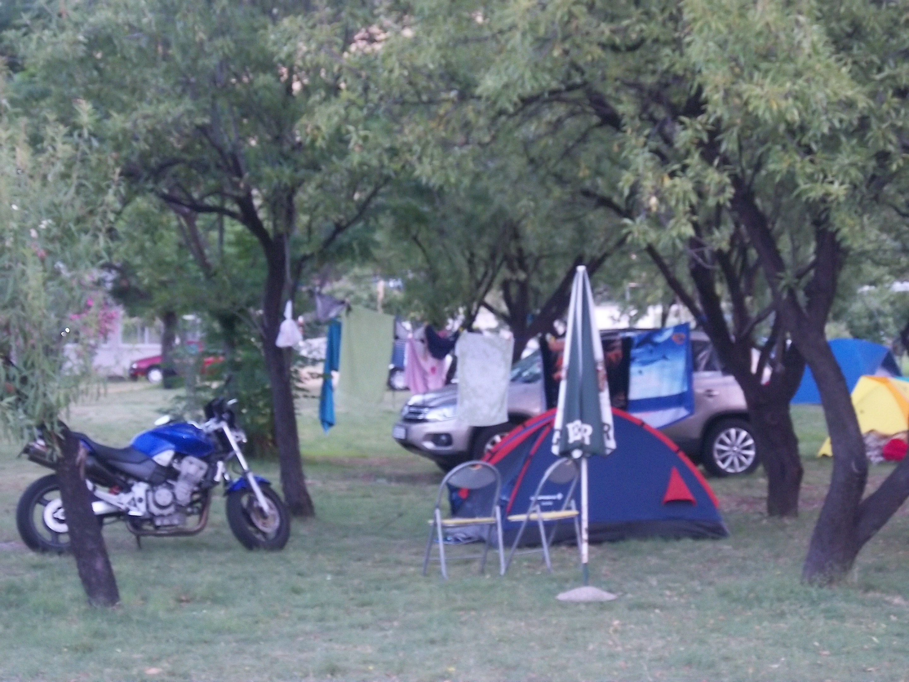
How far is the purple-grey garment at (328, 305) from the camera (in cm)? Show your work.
Edge pixels: (315, 304), (346, 304)
Physical size ≈ 27.0 cm
Size in pixels = 346 - 315 = 31 px
Focal length ≈ 2340 px
Depth = focal length * physical size / size in pixels = 2340 * 27.0 / 31 = 2038.1 cm
